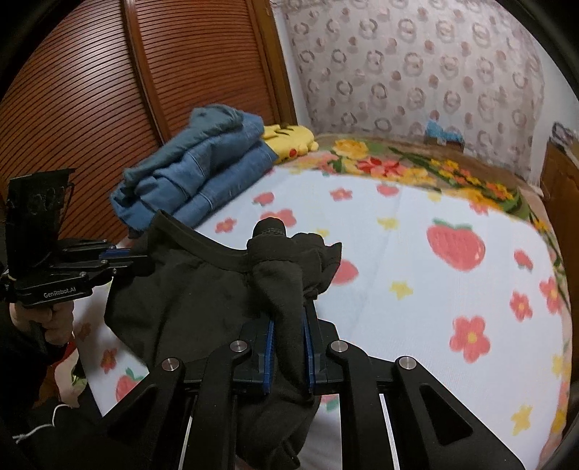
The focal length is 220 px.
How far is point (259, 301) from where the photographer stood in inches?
4.14

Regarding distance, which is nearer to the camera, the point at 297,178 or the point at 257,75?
the point at 297,178

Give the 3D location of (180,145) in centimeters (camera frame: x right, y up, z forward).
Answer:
(-16.1, 14.8, 28.6)

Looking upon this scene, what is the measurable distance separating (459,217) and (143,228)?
16.80 inches

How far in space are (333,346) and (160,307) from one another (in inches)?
5.87

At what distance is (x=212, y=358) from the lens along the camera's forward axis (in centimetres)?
6.9

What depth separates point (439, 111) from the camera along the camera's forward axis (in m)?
1.192

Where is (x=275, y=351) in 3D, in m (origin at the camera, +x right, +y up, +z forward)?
(-0.006, -0.046, 0.091)

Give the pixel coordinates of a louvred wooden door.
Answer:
(109, 109)

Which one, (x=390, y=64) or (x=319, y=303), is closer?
(x=319, y=303)

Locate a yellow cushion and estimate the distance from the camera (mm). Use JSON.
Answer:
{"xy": [290, 139], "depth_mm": 996}

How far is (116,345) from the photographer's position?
177mm

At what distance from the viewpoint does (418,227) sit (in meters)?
0.229

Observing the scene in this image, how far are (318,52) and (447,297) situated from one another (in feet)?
6.781

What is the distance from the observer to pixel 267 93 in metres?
1.020

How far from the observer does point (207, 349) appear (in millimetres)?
140

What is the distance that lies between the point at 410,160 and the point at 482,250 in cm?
94.1

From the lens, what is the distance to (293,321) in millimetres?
92

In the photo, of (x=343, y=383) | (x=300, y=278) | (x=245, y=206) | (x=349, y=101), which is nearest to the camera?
(x=343, y=383)
